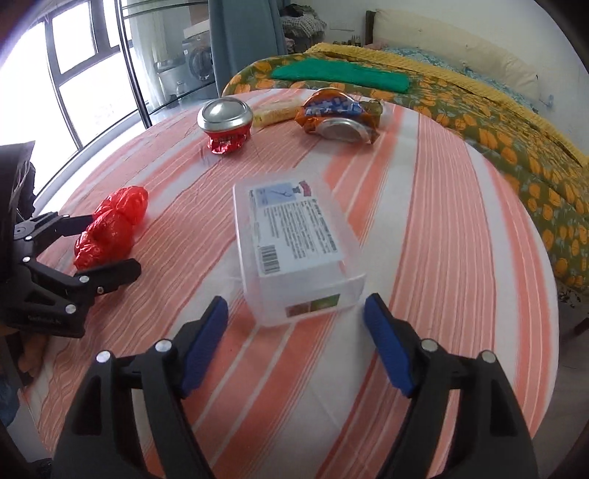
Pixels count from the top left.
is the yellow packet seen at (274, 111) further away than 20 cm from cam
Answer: Yes
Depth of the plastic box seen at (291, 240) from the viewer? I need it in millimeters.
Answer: 109 mm
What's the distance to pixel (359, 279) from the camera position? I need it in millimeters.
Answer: 101 mm
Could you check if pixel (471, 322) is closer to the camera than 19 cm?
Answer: Yes
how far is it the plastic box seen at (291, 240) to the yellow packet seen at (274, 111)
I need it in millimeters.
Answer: 227 mm
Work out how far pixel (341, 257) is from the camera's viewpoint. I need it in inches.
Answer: 4.1 in
